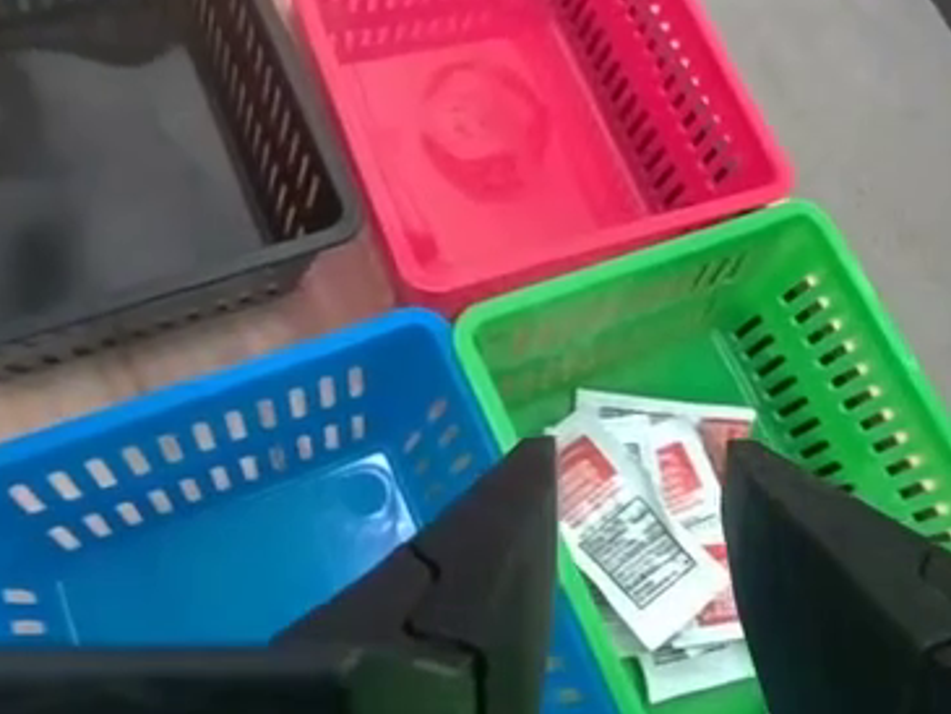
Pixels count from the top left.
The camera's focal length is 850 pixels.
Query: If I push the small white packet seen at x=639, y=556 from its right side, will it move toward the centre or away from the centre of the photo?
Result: toward the centre
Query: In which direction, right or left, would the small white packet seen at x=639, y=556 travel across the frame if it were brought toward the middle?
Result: left
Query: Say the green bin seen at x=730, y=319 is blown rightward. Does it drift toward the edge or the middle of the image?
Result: the edge
